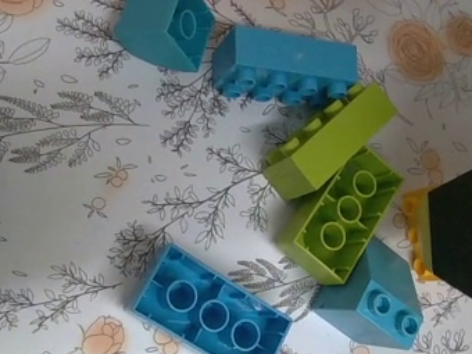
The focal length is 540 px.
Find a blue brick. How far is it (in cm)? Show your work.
Pixel: (211, 313)
Edges: (193, 345), (231, 282)
Size in pixels = sqrt((231 - 193)^2 + (345 - 282)^2) = 74 px
Real size ≈ 3.1 cm
Distance = focal length * real size / size in pixels = 540 * 3.1 / 74 = 22.6 cm
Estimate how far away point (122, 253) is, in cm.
23.6
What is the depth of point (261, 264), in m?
0.257
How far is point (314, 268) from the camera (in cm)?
25.0
